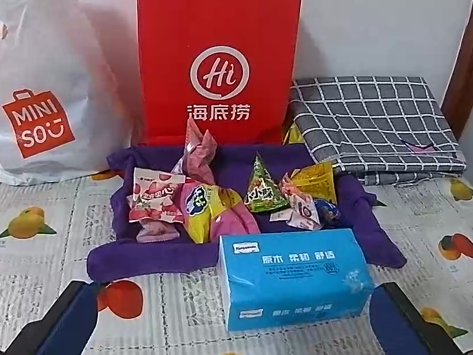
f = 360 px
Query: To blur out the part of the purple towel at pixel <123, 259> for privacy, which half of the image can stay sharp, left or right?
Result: Right.
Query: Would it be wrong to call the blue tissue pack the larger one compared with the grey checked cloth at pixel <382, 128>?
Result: Yes.
